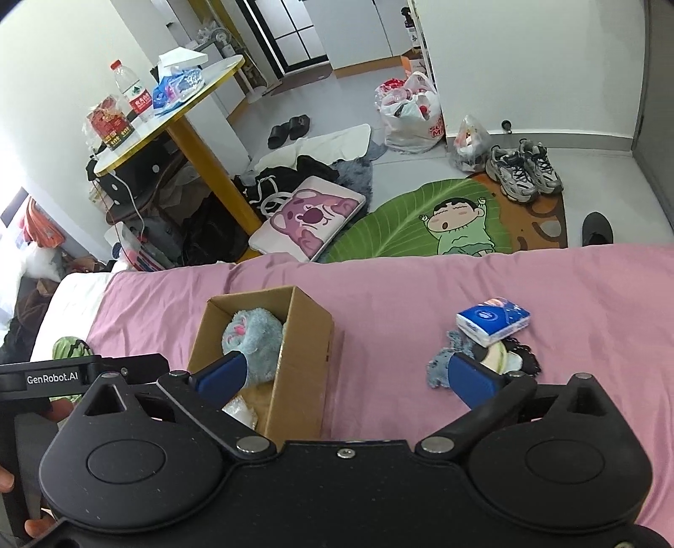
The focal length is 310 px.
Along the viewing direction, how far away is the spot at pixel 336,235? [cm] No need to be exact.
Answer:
110 cm.
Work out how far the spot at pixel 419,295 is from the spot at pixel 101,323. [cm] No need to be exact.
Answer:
76 cm.
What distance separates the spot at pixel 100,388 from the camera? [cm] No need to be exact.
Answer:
7 cm.
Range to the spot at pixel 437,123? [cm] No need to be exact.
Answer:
110 cm.
